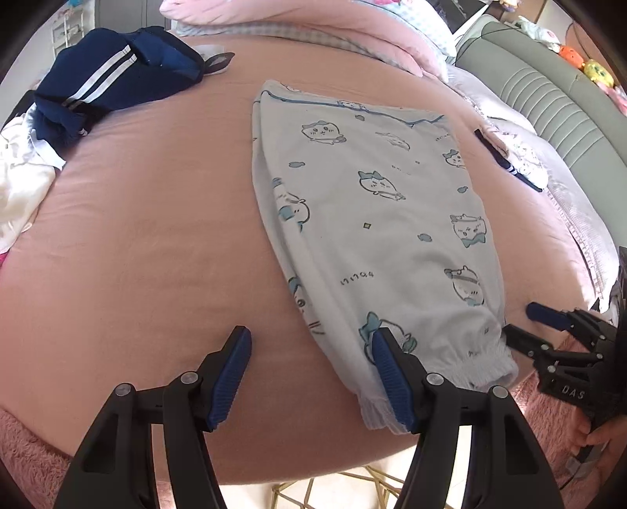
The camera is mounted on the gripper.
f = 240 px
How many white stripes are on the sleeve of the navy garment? There are two white stripes.
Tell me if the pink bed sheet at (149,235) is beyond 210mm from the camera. No
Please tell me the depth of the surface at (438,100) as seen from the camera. It's about 423mm away.
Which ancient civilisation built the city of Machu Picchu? The Inca
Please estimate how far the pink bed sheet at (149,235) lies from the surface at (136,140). About 132mm, straight-line.
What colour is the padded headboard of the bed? The headboard is a greyish green.
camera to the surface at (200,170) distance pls Looks like 162mm.
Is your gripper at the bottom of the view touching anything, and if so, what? One of its blue-padded fingers appears to be touching the lower part of the folded garment with cartoon animals on it.
